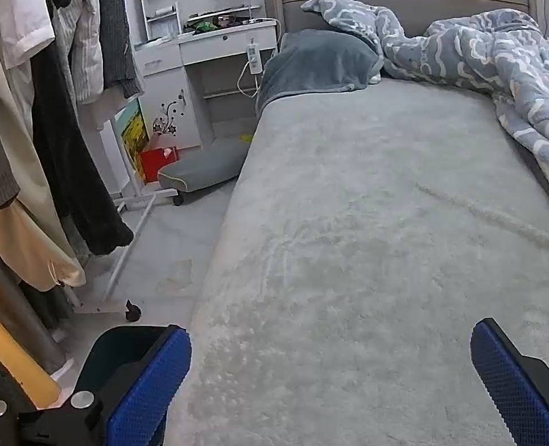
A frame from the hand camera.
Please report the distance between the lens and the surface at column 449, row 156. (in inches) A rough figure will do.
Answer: about 21 inches
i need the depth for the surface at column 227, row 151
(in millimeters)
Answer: about 1647 millimeters
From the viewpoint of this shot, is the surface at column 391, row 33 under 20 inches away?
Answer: no
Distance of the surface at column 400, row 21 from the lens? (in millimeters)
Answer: about 1486 millimeters
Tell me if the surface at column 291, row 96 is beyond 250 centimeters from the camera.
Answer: no
